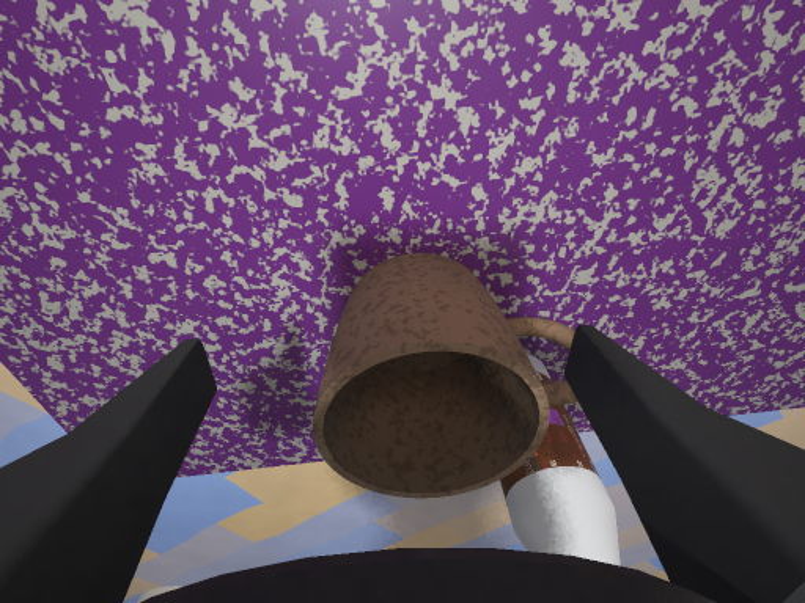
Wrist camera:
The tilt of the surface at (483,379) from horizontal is 84 deg.
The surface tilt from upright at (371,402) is 6 deg.
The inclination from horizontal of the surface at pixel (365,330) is 87 deg.
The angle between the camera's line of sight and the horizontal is 56 deg.
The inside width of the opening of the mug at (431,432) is 84 millimetres.
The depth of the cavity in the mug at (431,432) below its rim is 72 millimetres.
